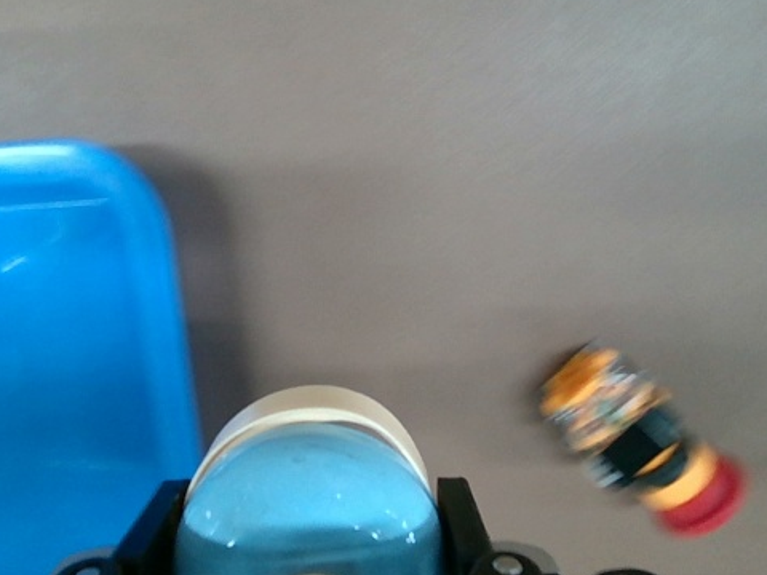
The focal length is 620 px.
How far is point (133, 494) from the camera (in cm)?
27.6
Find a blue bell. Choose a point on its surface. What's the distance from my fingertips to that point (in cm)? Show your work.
Where the fingertips would meet: at (312, 503), depth: about 16.4 cm
Blue bell: at (312, 527), depth: about 11.7 cm
Ahead = object depth - fingertip depth = 11.7 - 16.4 = -4.7 cm
Right of the fingertips: about 0.3 cm
Down from the fingertips: about -1.3 cm
Total distance = sqrt(ahead^2 + right^2 + down^2) = sqrt((-4.7)^2 + 0.3^2 + (-1.3)^2) = 4.9 cm
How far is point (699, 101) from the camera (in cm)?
23.2
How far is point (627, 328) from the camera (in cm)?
25.4
